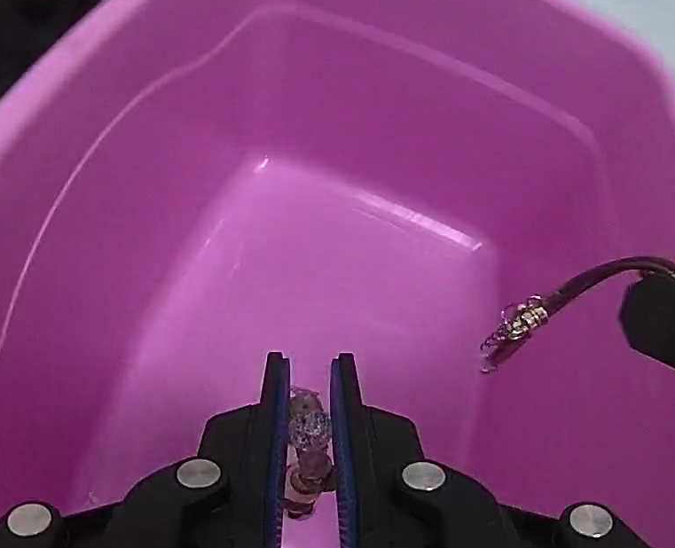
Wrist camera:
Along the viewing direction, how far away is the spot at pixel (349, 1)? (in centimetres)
27.2 cm.

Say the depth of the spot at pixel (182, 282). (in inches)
Maybe 12.3 in.

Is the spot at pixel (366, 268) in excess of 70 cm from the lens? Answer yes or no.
No

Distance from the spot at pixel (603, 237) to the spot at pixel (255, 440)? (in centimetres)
~23.2 cm

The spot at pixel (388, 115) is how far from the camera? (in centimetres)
About 32.5 cm from the camera.

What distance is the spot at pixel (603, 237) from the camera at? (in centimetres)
Its depth is about 26.1 cm.

